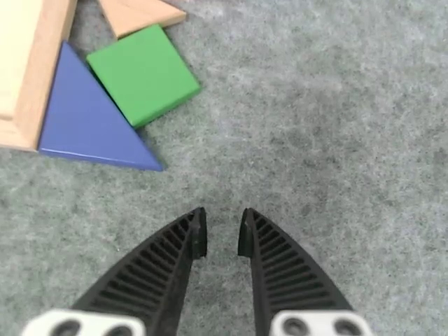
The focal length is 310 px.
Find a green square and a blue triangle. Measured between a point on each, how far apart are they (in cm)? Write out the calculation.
Green square: at (144, 74), depth ≈ 13.7 cm
Blue triangle: at (88, 118), depth ≈ 12.8 cm
Offset across the image ≈ 2.9 cm
Depth offset = 13.7 - 12.8 = 0.9 cm
Straight-line distance = sqrt(offset across the image^2 + depth offset^2) = sqrt(2.9^2 + 0.9^2) = 3.0 cm
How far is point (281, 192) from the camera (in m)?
0.156
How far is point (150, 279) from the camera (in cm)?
9.1
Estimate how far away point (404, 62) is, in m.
0.183
